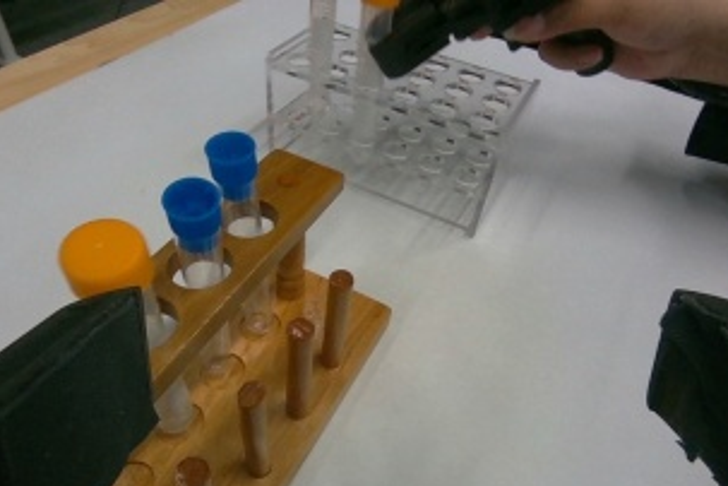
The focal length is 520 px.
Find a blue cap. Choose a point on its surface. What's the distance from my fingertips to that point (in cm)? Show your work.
Where the fingertips would meet: pixel (395, 323), depth ≈ 11.4 cm
Blue cap: pixel (231, 145), depth ≈ 17.0 cm
Forward = object depth - fingertip depth = 17.0 - 11.4 = 5.6 cm
Right of the fingertips ≈ -4.8 cm
Down from the fingertips ≈ -5.4 cm
Distance = sqrt(forward^2 + right^2 + down^2) = sqrt(5.6^2 + (-4.8)^2 + (-5.4)^2) = 9.1 cm
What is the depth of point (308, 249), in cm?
31.4
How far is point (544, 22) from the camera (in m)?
0.262
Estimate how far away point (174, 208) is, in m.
0.148
